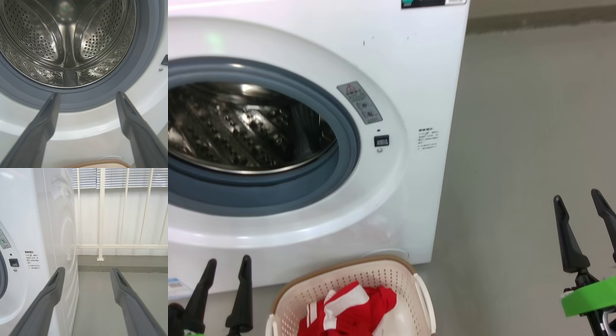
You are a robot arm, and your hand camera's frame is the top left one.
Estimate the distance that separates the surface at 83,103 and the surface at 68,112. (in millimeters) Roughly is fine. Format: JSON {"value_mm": 47}
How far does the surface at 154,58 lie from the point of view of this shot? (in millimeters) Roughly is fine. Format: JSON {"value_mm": 305}
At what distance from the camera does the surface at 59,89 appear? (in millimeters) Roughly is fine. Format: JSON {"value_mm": 368}
